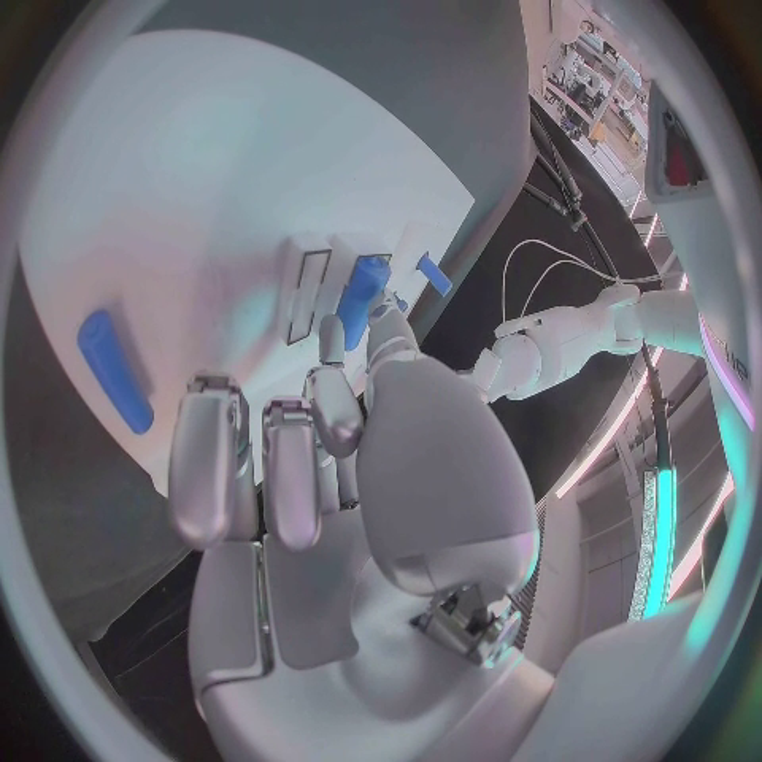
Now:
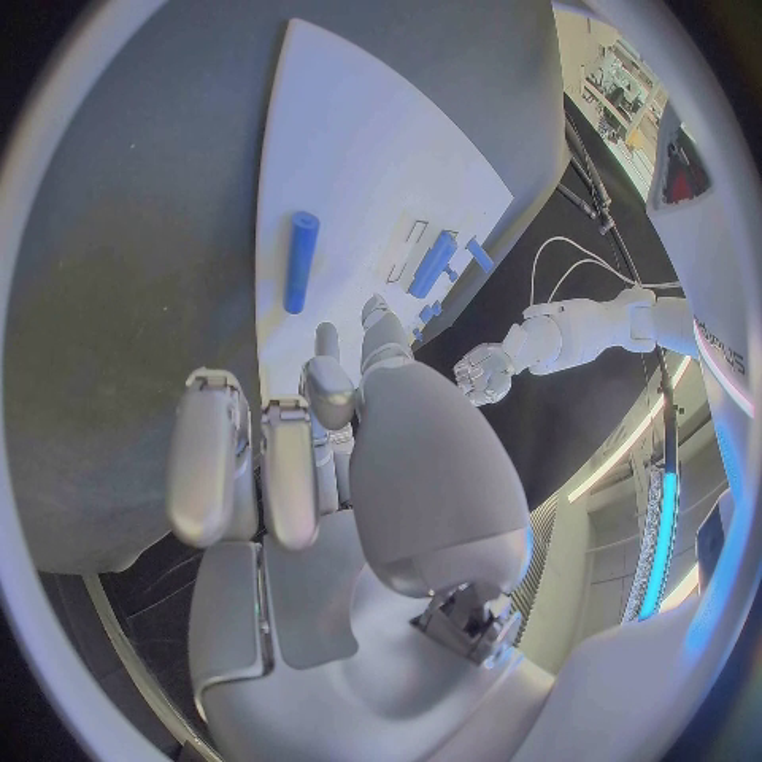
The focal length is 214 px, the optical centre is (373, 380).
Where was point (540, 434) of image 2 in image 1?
[522, 445]
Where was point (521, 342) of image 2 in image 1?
[494, 369]
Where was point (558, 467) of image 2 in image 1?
[543, 475]
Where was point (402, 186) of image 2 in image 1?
[266, 211]
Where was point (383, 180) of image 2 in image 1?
[220, 214]
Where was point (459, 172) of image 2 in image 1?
[380, 169]
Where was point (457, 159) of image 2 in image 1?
[372, 149]
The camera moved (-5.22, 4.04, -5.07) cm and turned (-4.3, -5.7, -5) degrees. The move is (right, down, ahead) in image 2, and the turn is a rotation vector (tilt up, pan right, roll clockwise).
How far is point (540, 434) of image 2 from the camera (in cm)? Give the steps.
In image 1: (522, 445)
Lens distortion: too large to triangulate
Depth by eye ≈ 87.6 cm
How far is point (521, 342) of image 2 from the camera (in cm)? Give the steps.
In image 1: (494, 369)
Lens distortion: too large to triangulate
Depth by eye ≈ 34.1 cm
